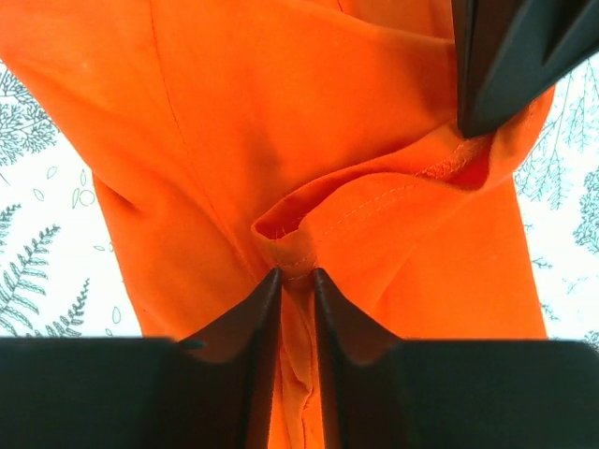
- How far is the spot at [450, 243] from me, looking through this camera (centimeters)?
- It's roughly 19.1 centimeters from the lens.
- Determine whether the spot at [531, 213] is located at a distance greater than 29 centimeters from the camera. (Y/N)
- N.
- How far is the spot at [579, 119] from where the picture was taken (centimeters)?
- Somewhere near 20.0 centimeters.
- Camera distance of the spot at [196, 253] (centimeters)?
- I'd say 15.6 centimeters.
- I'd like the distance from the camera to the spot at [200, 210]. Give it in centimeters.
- 15.8 centimeters.
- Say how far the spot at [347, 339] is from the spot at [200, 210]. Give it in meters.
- My estimate is 0.101 meters.
